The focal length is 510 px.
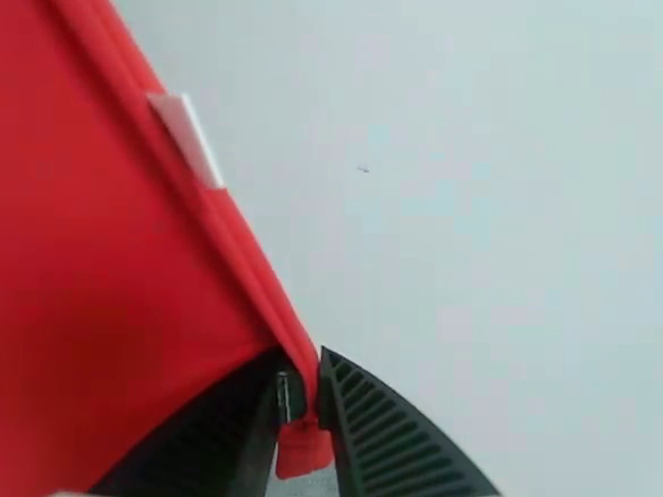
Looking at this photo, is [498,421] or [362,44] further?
[498,421]

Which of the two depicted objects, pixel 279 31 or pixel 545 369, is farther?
pixel 545 369

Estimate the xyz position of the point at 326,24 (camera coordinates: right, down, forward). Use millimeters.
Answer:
(-3, -145, 332)

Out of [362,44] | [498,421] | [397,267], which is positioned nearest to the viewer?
[362,44]

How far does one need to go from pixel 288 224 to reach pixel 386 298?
0.306 feet

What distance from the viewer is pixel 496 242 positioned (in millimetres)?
366

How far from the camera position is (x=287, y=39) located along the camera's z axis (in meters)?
0.336

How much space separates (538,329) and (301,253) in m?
0.188

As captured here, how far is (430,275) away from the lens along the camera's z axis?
37.9cm

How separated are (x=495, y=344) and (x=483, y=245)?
82 millimetres

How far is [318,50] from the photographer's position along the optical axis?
33.7 cm

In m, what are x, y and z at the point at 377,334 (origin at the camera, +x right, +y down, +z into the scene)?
(0.036, 0.067, 0.397)

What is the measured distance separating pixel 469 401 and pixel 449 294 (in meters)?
0.101

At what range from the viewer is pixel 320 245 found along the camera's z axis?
0.381 metres

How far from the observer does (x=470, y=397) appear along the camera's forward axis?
416 mm

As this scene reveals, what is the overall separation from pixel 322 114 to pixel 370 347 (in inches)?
7.14

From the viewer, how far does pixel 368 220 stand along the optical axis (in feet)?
1.222

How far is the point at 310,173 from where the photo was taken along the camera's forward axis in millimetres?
364

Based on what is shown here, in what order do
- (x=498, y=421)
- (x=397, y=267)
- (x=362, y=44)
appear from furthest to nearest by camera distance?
(x=498, y=421) > (x=397, y=267) > (x=362, y=44)

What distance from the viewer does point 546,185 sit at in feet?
1.160

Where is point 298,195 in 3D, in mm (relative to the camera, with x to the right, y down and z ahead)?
(-24, -38, 370)

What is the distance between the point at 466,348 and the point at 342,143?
0.184 m

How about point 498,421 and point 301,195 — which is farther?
point 498,421
